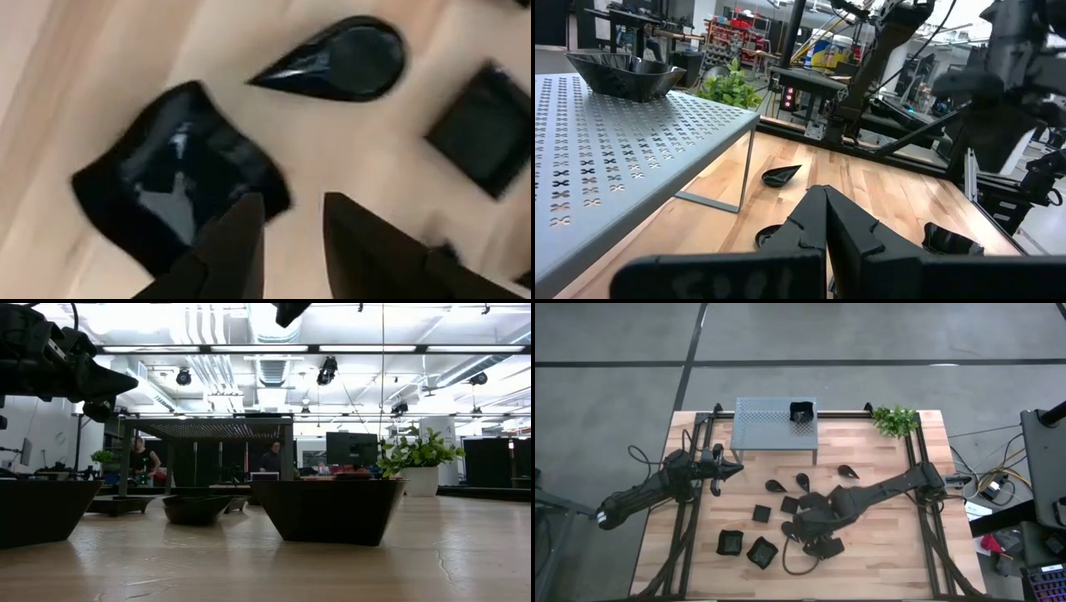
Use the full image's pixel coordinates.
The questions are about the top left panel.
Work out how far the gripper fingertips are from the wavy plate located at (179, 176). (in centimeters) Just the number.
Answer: 13.2
